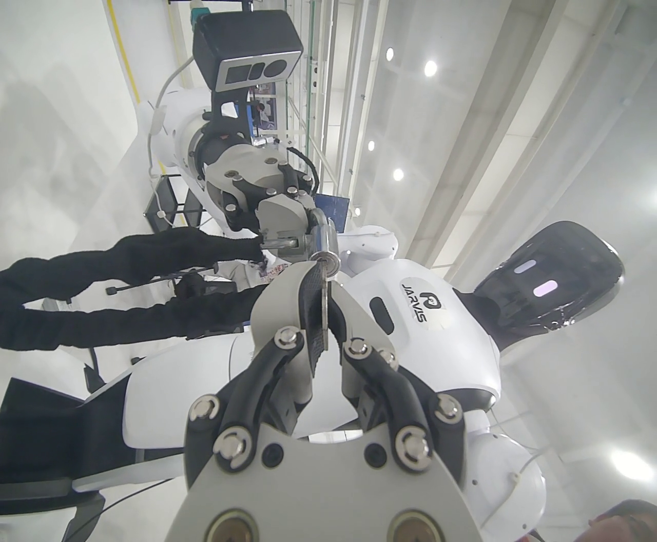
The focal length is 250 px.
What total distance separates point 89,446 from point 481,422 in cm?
72.5

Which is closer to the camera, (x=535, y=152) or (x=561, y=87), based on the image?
(x=561, y=87)

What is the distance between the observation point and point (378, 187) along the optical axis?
4.647 metres

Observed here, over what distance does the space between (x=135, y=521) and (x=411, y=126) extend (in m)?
5.098

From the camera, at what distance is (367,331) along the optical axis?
0.325ft

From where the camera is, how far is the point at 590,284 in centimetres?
36.4

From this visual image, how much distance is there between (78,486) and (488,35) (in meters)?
4.817

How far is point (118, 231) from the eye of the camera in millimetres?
1630

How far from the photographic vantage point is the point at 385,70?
3.570m

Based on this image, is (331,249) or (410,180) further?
(410,180)

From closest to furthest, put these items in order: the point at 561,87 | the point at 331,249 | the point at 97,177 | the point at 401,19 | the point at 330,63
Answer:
the point at 331,249, the point at 97,177, the point at 561,87, the point at 401,19, the point at 330,63

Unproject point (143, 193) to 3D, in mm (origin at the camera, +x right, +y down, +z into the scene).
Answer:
(-1559, -756, 2051)

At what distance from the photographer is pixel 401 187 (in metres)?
4.327

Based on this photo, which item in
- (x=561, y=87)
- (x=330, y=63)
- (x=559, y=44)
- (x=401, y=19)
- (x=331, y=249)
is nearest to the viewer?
(x=331, y=249)

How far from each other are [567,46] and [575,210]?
196.6 cm

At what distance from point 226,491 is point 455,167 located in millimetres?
4644

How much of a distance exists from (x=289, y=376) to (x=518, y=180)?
16.209 ft

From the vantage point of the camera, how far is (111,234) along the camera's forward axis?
154.9 cm

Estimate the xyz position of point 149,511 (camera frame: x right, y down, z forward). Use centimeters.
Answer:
(-101.6, 134.1, 128.9)

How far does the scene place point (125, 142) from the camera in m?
0.456

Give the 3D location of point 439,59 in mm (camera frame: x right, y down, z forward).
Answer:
(1554, -2989, 3113)

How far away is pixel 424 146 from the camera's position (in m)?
3.757

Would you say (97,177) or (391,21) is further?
(391,21)
